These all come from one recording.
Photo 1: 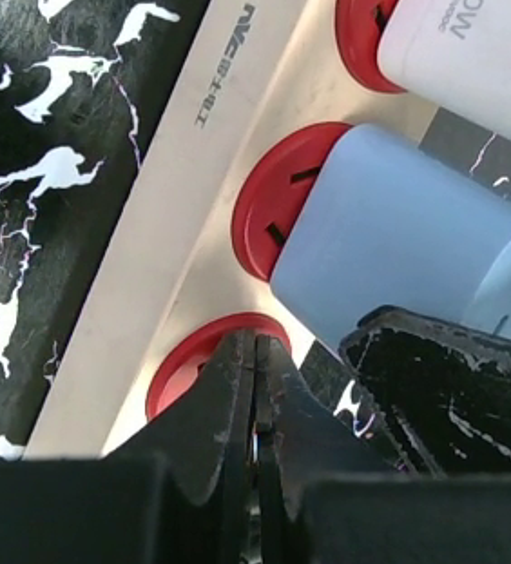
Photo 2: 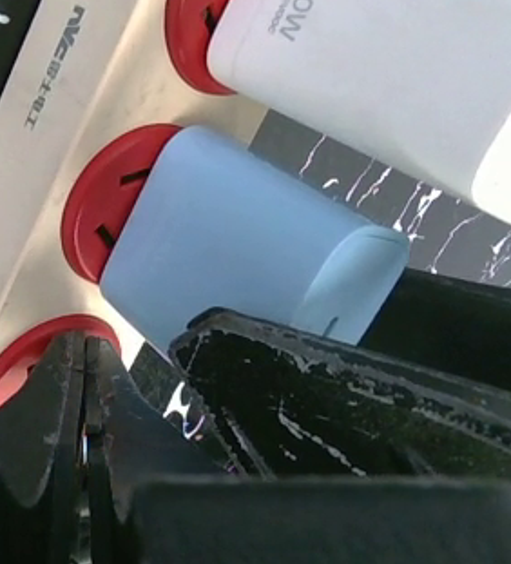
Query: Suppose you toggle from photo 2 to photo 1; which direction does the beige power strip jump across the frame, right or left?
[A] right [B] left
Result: [A]
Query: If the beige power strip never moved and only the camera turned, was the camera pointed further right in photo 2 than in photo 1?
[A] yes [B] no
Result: [A]
